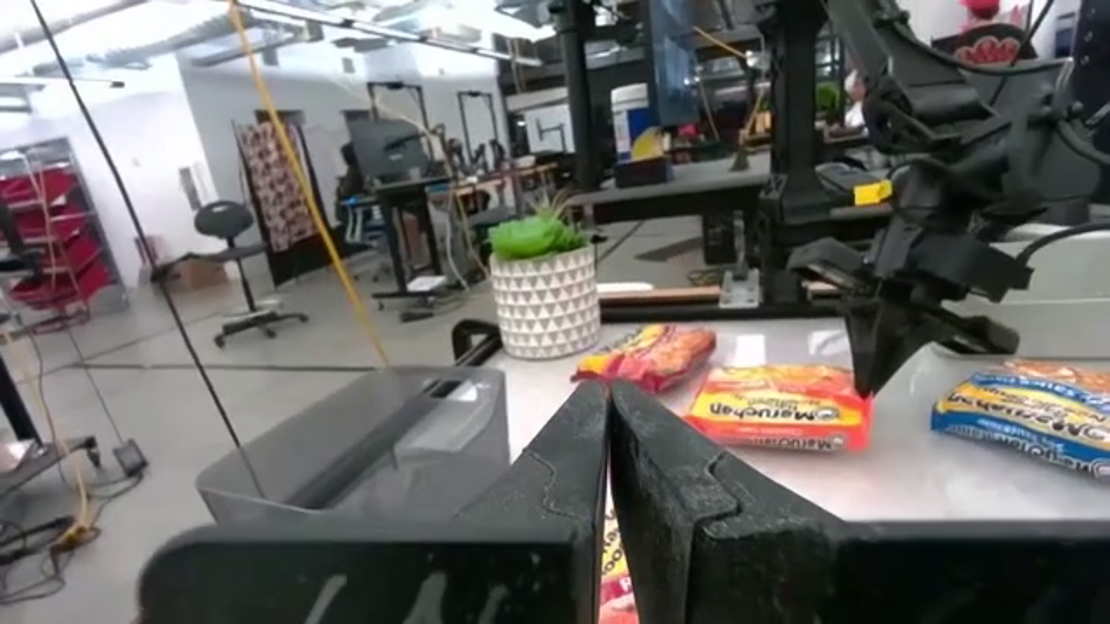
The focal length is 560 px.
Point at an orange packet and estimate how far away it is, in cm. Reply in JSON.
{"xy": [765, 406], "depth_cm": 44.1}
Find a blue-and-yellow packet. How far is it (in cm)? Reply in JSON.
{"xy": [1031, 406], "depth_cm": 38.7}
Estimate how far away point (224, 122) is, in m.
5.43
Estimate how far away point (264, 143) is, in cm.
545.9
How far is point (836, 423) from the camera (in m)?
0.40
